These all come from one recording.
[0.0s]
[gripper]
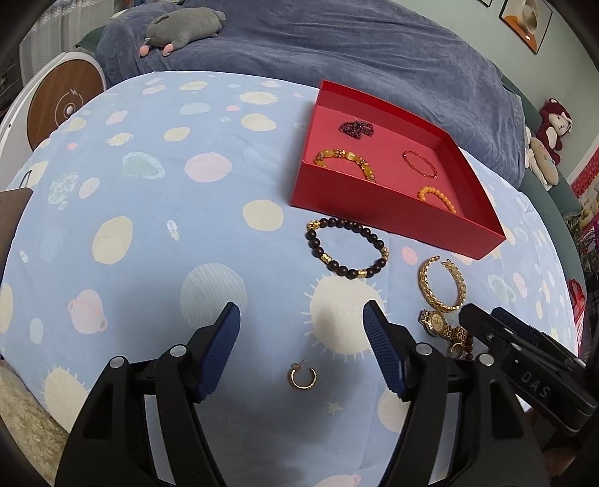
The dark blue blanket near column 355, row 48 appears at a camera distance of 0.802 metres.
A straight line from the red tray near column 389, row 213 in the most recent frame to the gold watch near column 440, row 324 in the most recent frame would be 0.108 metres long.
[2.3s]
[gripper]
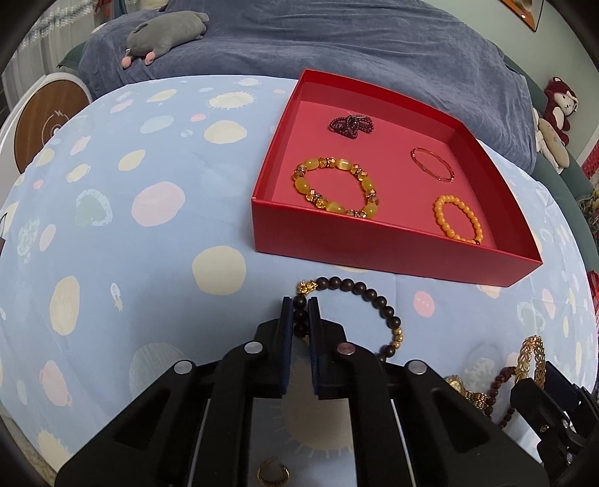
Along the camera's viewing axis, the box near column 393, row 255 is 0.128 metres out.
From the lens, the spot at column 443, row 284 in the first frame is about 0.190 metres away.
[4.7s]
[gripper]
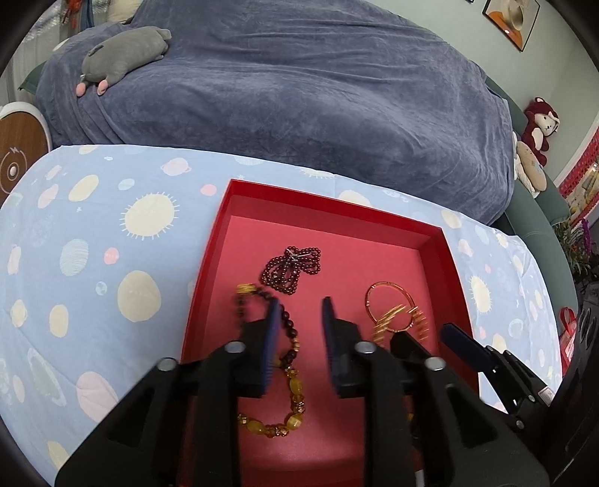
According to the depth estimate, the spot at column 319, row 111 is 0.605 metres from the camera.
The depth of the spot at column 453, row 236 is 0.317 metres.
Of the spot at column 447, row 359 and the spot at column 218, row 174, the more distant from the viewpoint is the spot at column 218, row 174.
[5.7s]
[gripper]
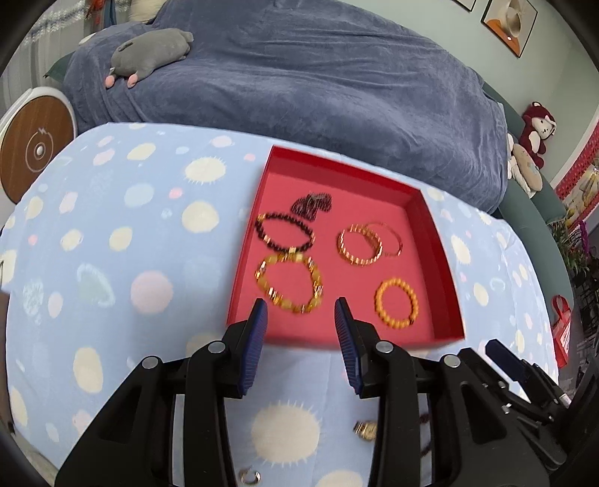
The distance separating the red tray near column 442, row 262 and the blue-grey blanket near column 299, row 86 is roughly 0.790 metres.
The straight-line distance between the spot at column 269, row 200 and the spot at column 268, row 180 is 0.040 metres.
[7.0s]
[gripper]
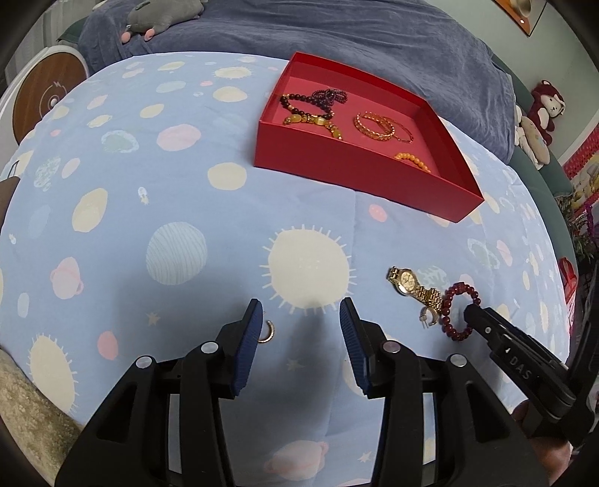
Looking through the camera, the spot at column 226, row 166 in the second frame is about 0.183 metres away.
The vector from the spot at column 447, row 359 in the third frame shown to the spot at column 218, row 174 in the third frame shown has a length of 0.336 metres.
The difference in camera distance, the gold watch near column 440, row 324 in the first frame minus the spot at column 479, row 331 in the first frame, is 0.048 metres.
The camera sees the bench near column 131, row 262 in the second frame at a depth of 0.126 metres.
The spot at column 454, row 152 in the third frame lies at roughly 0.709 metres from the camera.
